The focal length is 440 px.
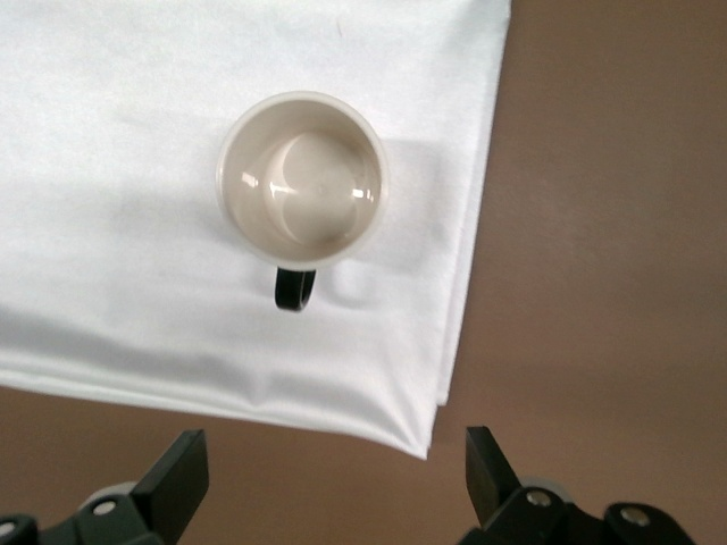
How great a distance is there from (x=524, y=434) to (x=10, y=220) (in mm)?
425

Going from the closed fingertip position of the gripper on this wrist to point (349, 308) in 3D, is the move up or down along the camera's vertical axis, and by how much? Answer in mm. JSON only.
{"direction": "up", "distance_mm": 35}

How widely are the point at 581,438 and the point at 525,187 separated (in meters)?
0.201

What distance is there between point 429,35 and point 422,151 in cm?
7.9

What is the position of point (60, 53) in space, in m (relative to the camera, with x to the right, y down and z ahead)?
(-0.220, -0.159, 0.314)

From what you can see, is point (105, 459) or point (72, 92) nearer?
point (72, 92)

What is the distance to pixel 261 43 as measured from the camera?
31.0cm

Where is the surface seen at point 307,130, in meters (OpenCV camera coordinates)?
(-0.041, -0.101, 0.307)

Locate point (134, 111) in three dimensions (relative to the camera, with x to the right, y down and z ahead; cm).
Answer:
(-16.9, -11.9, 31.8)

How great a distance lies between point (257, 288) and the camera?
328mm

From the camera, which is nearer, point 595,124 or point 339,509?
point 595,124

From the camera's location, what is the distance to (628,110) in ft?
1.021

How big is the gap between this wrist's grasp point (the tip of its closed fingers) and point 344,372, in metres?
0.164

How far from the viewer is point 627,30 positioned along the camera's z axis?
0.999ft

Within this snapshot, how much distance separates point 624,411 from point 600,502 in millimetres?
78

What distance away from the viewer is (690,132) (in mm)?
312

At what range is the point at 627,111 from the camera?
0.311 metres

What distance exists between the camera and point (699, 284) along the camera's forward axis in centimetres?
32.5

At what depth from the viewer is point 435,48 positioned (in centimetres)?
30.5

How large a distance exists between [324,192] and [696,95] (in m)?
0.273

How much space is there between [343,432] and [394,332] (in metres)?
0.085

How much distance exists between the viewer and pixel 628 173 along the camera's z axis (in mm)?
317

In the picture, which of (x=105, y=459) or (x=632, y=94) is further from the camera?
(x=105, y=459)

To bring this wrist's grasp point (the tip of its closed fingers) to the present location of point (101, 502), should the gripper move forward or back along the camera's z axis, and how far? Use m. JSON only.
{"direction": "back", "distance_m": 0.059}

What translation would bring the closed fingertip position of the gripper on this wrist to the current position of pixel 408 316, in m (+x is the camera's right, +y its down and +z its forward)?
(0.042, -0.029, 0.161)
